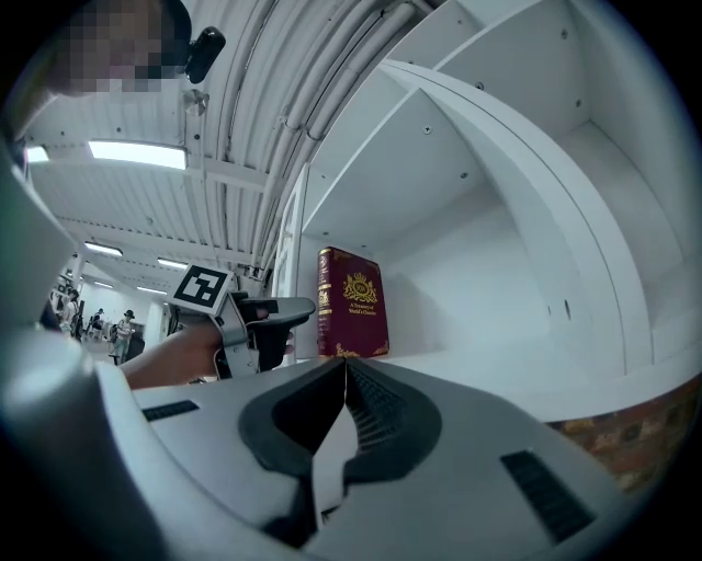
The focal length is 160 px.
The estimated depth of the book located at (352,300) from the camera is 323 mm.
The vector from the book located at (352,300) to the surface at (417,213) has a length of 248 mm.
The depth at the surface at (396,329) is 410 mm.
The range from the camera to the surface at (420,264) is 379 mm.
distance from the surface at (420,264) to the surface at (448,207) is roughly 147 mm
